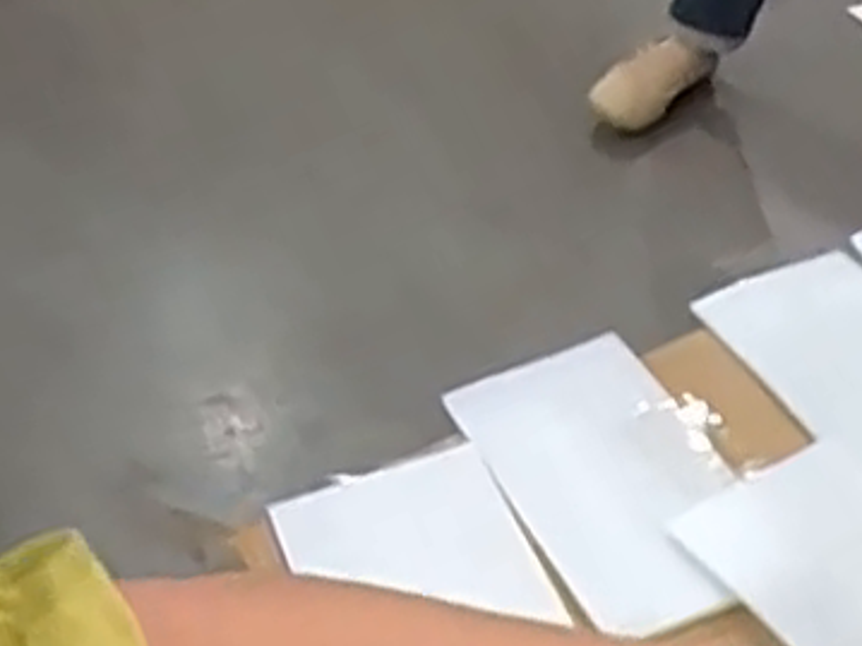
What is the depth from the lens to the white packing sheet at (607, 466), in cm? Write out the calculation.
Edges: (537, 359), (708, 615)
True size across the view ≈ 11.3 cm
Size in the image = √((708 - 537)² + (615 - 359)²) = 308 px
Focal length ≈ 1500 px
Depth = focal length × true size / size in the image = 1500 × 11.3 / 308 = 55.0 cm
